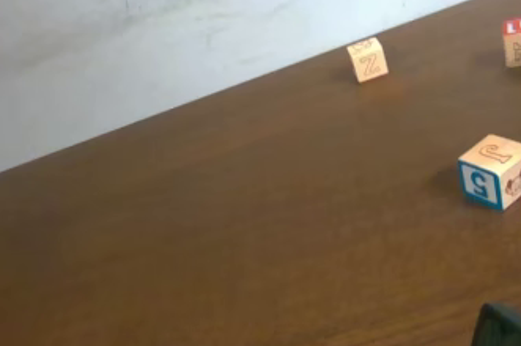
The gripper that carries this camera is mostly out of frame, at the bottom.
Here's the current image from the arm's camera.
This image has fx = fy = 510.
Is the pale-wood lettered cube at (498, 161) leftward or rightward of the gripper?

Right.

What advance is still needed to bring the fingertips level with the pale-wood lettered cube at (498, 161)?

Around 20.1 cm.

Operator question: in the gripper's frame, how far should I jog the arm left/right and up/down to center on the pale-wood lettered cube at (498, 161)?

16.3 cm right; 6.5 cm down.

